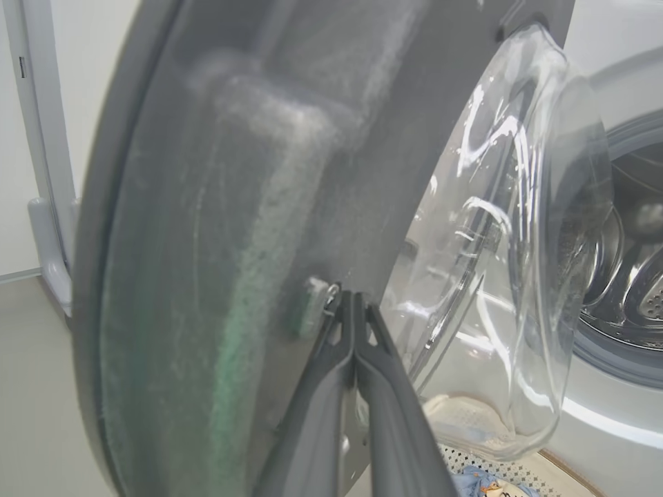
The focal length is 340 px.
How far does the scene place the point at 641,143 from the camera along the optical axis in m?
0.337

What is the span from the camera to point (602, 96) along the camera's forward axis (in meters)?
0.341

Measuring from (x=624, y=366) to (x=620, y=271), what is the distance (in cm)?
11.9

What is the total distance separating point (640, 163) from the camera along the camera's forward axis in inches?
13.60

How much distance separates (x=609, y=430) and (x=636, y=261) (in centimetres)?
22.2

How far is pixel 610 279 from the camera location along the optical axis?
1.347 ft

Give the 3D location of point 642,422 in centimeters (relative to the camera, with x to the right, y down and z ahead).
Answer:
(38.7, 21.8, 40.0)

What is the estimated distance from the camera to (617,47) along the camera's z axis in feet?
1.057

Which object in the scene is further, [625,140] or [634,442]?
[634,442]

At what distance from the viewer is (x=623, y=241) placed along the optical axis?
1.284ft

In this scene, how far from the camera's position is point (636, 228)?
14.97 inches

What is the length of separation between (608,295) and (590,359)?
0.291 feet

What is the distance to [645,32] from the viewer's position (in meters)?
0.303

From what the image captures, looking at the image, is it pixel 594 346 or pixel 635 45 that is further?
pixel 594 346

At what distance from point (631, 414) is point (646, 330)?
0.109m

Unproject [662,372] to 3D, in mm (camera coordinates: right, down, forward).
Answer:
(393, 148, 379)

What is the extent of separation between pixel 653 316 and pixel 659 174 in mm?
176

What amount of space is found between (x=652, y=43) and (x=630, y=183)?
0.144 m

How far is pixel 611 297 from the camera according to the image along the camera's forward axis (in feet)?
1.356

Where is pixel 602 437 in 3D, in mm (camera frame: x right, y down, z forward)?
(356, 249, 428)
